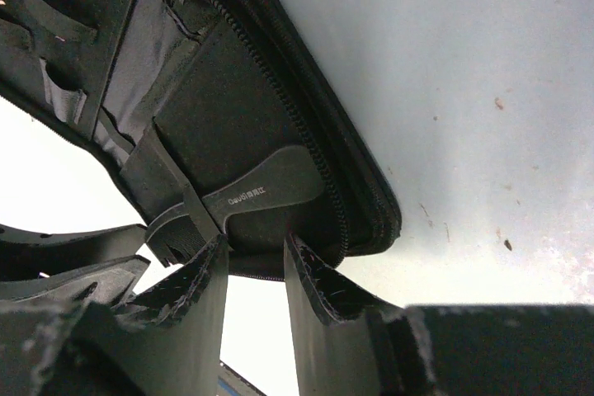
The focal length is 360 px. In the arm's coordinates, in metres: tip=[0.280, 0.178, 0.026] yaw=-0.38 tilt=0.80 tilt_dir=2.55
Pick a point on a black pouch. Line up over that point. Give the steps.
Black pouch: at (178, 84)
Where the gripper would land: (268, 231)
Offset right in the image: about -0.049 m
Offset up in the image: about 0.052 m
Image right, in the arm's axes = (cos(yaw), sin(yaw)) = (cos(-0.38), sin(-0.38)) = (0.929, -0.371)
Image up, in the arm's axes = (-sin(yaw), cos(yaw)) = (0.371, 0.929)
Move = offset right * image right + offset up * image up = -0.049 * (0.929, -0.371) + 0.052 * (0.371, 0.929) = (-0.026, 0.066) m
Goal = tip + move = (0.280, 0.178) + (-0.026, 0.066) = (0.254, 0.244) m
Length of the move = sqrt((-0.026)^2 + 0.066^2) = 0.071 m
Lined up to begin with (within 0.02 m)? 0.071 >= 0.02, so no
